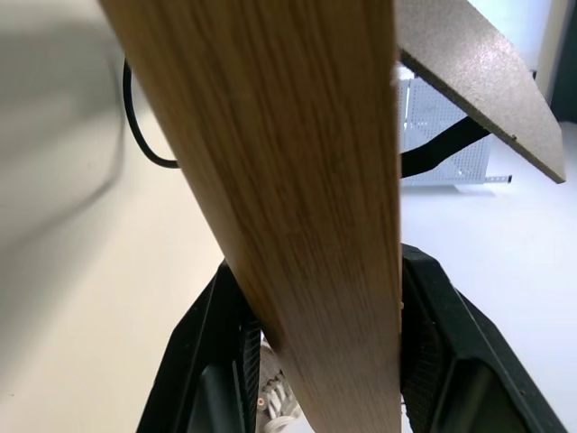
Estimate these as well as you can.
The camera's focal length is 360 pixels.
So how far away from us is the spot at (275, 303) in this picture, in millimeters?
62
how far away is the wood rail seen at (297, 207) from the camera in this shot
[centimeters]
5.3
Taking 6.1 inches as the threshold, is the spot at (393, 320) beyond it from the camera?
no
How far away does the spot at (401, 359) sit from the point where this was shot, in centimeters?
7.0
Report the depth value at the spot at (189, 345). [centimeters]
6.1
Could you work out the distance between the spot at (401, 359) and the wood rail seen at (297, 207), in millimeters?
41
